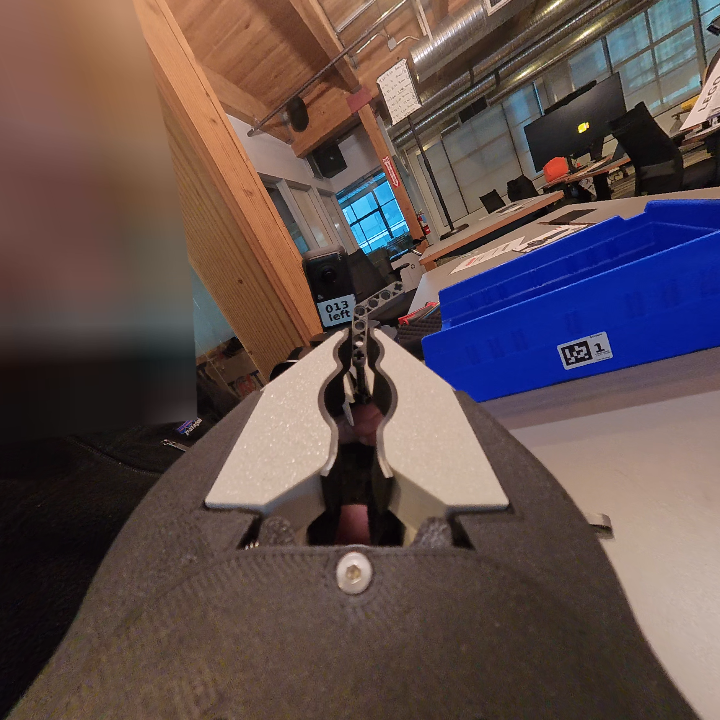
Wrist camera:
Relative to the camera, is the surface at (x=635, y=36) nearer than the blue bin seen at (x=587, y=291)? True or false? False.
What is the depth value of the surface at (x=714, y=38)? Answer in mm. 4593 mm.
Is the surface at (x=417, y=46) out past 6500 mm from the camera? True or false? False.
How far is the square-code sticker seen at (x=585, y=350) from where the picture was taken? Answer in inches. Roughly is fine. 12 in.
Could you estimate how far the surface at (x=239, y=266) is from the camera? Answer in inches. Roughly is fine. 26 in.
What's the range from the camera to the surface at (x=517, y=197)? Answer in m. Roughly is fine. 4.13 m.
